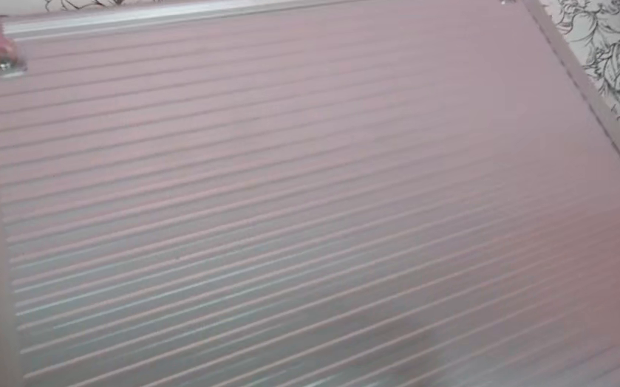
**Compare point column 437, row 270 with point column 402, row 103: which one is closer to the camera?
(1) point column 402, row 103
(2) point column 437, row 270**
(2)

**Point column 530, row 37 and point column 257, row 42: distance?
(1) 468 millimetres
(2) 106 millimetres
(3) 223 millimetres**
(2)

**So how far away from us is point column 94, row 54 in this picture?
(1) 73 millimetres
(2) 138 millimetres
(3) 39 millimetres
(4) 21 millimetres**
(2)

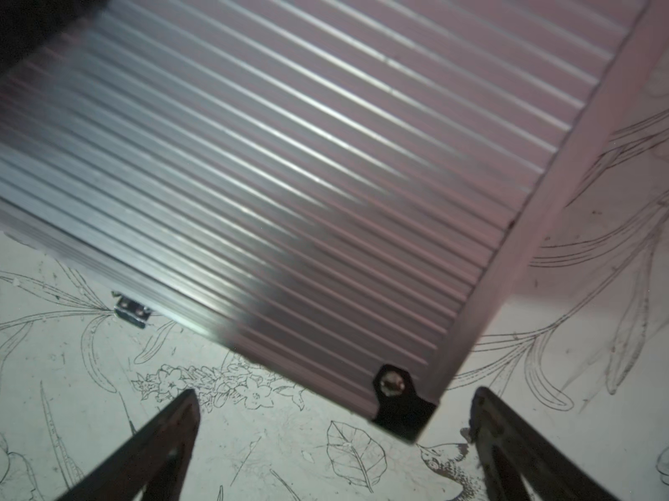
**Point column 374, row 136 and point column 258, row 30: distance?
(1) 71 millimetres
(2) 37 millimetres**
(2)

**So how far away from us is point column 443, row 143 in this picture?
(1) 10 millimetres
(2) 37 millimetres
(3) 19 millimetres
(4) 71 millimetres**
(4)

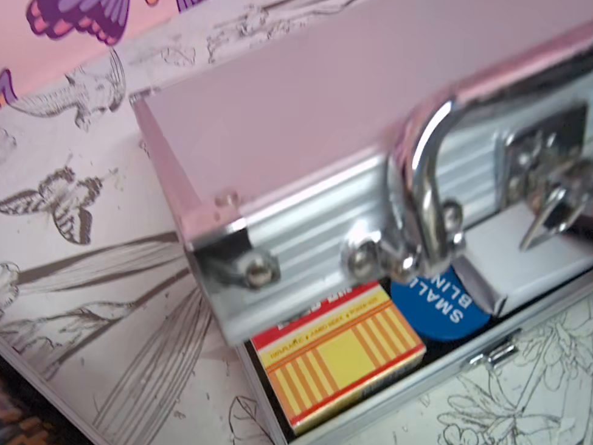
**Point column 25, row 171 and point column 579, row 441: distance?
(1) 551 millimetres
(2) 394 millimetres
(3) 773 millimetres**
(2)

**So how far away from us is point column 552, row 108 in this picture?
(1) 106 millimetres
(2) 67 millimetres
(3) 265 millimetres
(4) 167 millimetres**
(1)

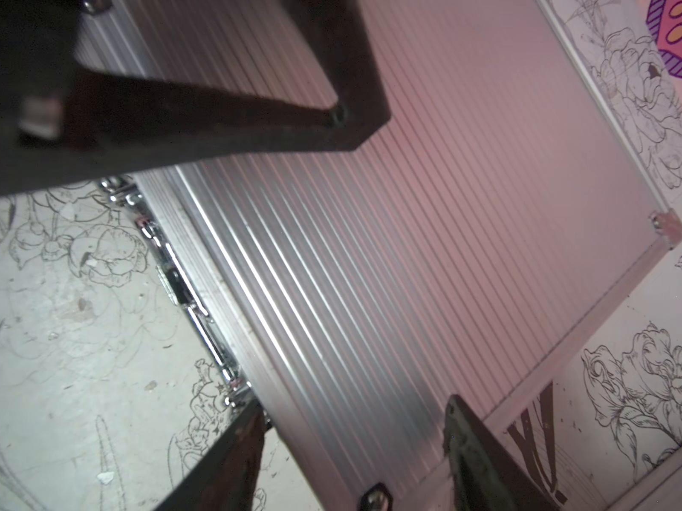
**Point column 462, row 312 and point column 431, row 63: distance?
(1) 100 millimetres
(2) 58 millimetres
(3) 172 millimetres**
(1)

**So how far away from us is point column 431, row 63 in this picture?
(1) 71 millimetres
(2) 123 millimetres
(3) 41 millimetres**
(2)

